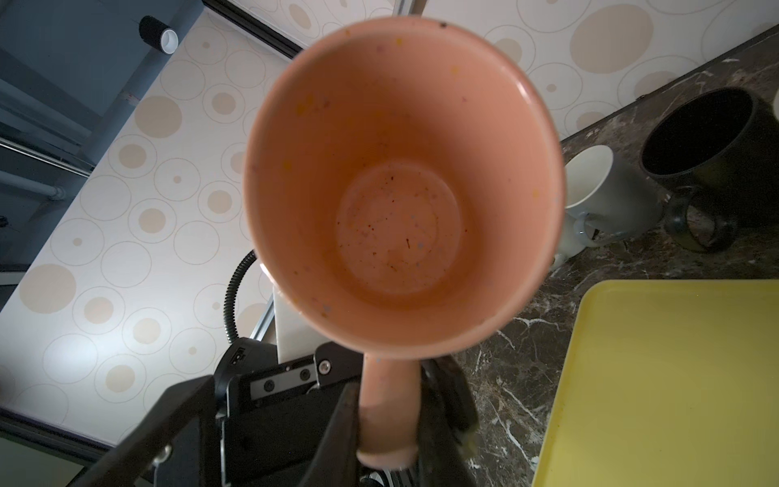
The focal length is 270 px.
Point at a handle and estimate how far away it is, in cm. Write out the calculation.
Pixel: (386, 405)
Opposite edges: (358, 410), (419, 414)
Apparent size = √((419 − 358)² + (414 − 410)²) = 61 px
Physical size ≈ 1.8 cm
Distance from the camera = focal length × physical size ÷ apparent size = 270 × 1.8 ÷ 61 = 8.0 cm
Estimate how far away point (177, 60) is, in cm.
71.7
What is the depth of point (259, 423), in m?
0.142
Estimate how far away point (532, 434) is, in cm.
35.9
